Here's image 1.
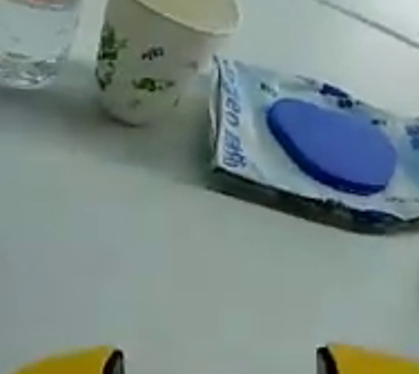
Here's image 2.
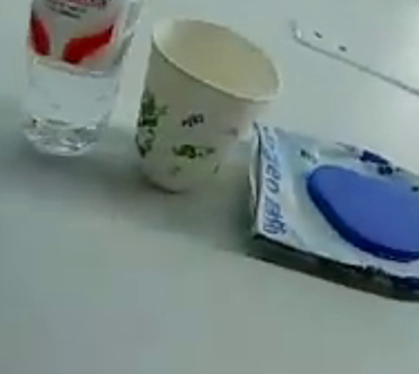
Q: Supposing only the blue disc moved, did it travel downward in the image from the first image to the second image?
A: yes
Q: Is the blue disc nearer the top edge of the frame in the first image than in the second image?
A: yes
